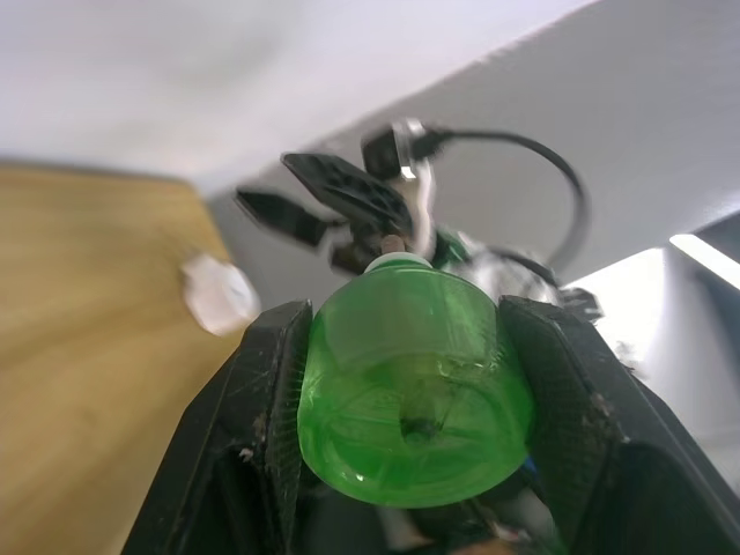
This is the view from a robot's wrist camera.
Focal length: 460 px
(1) To pick up the bottle @ (x=409, y=400), how wide is it across?
A: 0.042 meters
B: 0.021 meters
Solution: A
